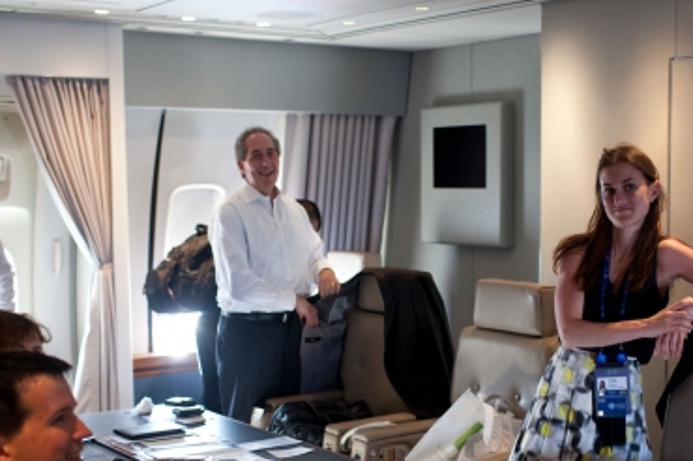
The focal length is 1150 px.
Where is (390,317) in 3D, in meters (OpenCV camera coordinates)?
(0.22, 0.44, 5.80)

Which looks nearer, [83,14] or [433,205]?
[83,14]

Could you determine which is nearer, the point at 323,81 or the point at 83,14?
the point at 83,14

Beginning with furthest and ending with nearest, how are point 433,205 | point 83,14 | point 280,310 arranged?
point 433,205 > point 83,14 > point 280,310

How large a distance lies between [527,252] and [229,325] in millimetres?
2548

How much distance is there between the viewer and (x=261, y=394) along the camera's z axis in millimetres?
5982

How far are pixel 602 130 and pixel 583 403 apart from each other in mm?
2859

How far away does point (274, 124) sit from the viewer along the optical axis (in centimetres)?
892

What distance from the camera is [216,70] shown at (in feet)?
26.9

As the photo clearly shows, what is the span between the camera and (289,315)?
19.8 feet

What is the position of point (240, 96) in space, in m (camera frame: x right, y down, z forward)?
(-0.75, -0.95, 8.32)

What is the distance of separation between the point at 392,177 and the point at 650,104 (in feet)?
11.3

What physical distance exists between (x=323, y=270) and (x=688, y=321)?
2.67m

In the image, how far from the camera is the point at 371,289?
601 centimetres

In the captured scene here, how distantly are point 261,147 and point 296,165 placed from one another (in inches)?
101

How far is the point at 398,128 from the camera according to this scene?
922 cm

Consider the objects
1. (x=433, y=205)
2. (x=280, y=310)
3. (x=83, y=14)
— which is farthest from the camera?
(x=433, y=205)

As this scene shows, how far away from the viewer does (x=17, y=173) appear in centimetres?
783

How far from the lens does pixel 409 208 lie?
905cm

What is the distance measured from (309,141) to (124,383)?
244 cm

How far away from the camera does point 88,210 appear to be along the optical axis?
24.5 ft

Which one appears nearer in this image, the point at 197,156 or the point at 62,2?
the point at 62,2

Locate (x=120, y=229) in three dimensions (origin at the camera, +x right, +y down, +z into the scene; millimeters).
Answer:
(-1448, -3, 7533)
